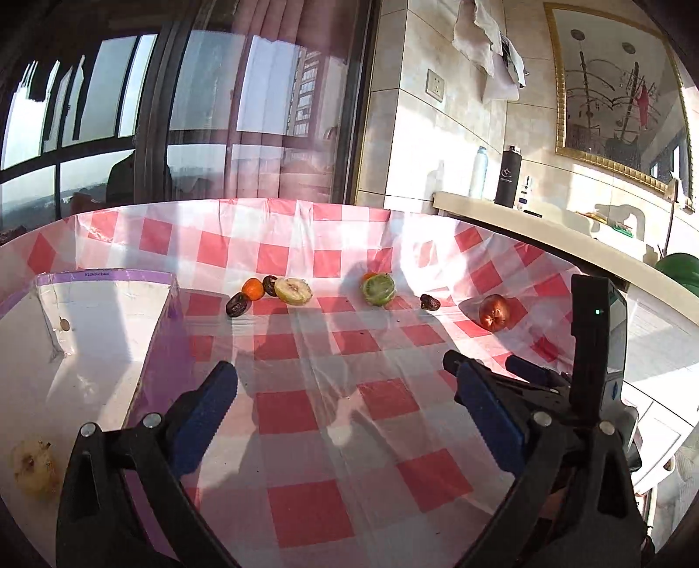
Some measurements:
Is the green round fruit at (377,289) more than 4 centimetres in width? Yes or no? Yes
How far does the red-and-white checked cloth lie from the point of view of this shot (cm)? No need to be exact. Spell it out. Twenty-one centimetres
